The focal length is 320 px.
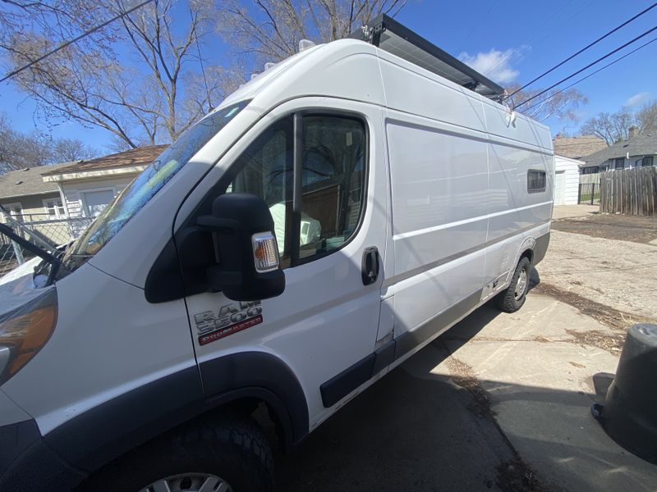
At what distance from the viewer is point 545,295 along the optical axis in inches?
212

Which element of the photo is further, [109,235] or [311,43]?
[311,43]

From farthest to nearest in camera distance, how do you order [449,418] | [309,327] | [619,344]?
[619,344] > [449,418] > [309,327]

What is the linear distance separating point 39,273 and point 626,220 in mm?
18086

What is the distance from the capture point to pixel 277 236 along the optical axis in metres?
1.62

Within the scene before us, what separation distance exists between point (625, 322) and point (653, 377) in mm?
2678

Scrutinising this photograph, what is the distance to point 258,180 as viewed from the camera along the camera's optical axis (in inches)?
61.1

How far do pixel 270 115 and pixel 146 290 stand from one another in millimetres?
943

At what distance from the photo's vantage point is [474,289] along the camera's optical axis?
334cm

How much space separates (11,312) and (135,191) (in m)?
0.82

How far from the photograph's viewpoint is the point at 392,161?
214 cm

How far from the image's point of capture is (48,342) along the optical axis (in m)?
1.09

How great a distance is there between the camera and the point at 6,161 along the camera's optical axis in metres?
27.5

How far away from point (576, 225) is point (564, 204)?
508 inches

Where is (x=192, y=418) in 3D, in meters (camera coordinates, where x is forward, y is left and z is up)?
(1.42, 0.60, -0.76)

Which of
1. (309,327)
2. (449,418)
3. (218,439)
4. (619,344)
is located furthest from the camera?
(619,344)

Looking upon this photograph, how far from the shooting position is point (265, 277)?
1.17 m

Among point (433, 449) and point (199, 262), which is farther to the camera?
point (433, 449)

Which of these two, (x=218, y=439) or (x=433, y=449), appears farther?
(x=433, y=449)

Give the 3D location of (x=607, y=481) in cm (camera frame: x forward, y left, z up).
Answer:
(203, -176, -149)

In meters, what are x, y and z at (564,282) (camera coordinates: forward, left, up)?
(6.00, -4.41, -0.68)

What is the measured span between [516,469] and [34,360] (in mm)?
2697

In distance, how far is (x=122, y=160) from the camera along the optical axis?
1181cm
